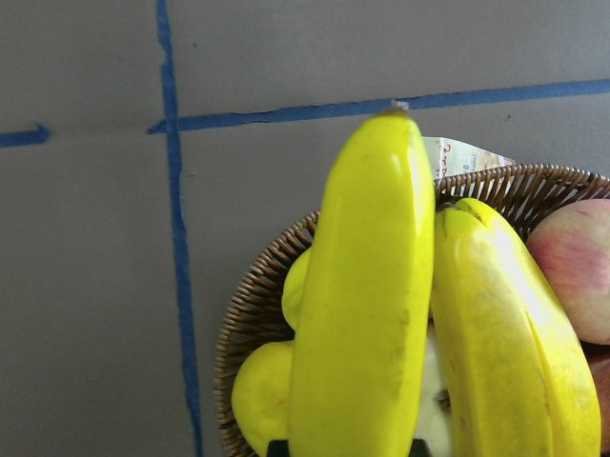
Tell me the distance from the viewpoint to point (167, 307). 12.0 inches.
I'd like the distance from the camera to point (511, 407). 7.7 inches.
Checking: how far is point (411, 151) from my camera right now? 5.9 inches.
